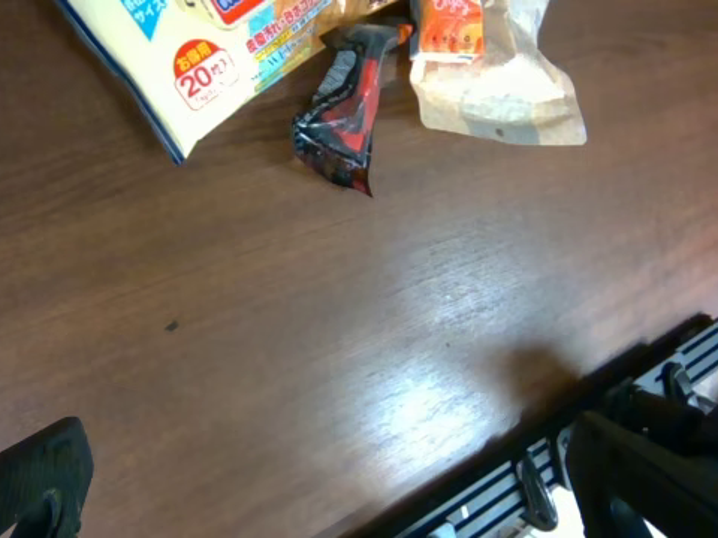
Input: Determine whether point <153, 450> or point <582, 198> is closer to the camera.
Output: point <153, 450>
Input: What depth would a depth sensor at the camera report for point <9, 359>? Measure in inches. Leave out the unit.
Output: 10.8
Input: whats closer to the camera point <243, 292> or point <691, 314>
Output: point <243, 292>
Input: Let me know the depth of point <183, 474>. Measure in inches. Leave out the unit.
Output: 13.0
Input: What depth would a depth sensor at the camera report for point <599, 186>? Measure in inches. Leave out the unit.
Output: 19.8
